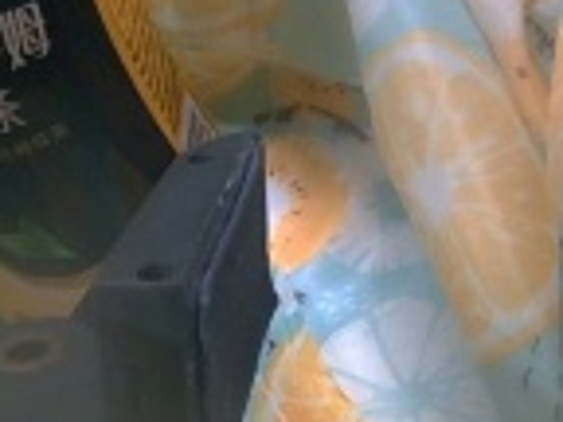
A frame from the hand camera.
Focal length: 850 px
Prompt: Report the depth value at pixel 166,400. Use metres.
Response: Estimated at 0.074m.

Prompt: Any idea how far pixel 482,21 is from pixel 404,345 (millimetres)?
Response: ~67mm

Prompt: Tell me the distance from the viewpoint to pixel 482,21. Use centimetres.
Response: 13.9cm, roughly.

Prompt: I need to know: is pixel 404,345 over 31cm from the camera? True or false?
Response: false

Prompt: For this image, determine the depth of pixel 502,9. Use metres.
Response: It's 0.135m away.

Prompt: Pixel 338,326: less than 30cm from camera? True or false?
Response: true

